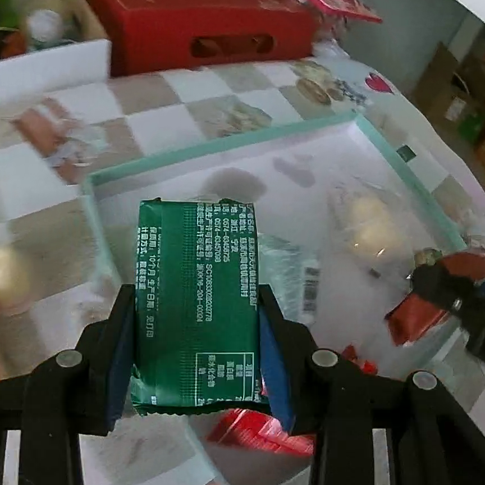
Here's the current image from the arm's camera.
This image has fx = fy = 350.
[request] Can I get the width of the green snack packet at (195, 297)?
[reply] 1.5 in
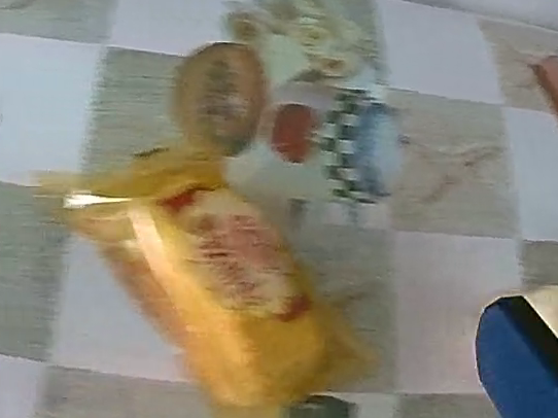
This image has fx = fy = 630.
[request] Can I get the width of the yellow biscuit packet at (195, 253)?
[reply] 1.8 in
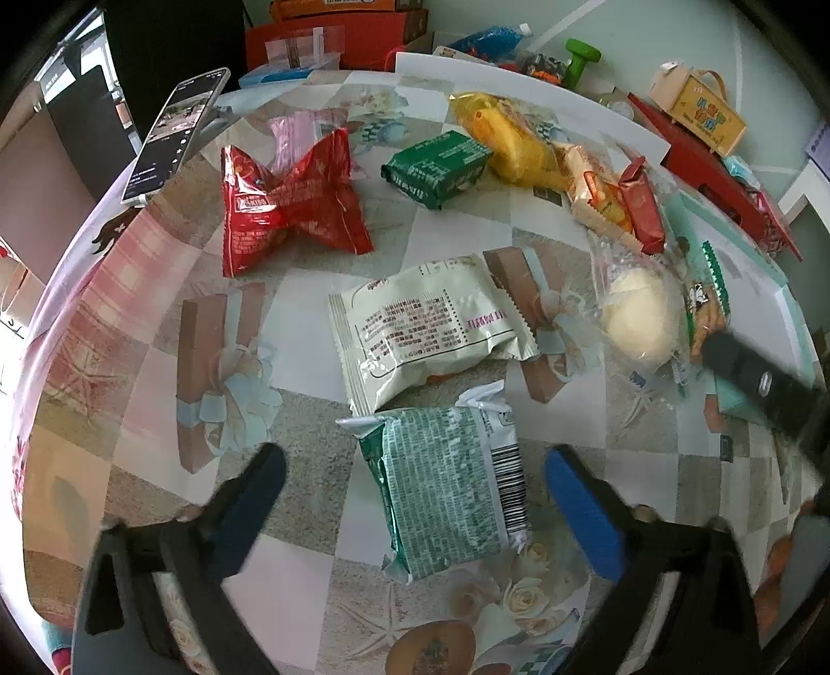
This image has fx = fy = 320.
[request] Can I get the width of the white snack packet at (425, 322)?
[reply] 2.0 in
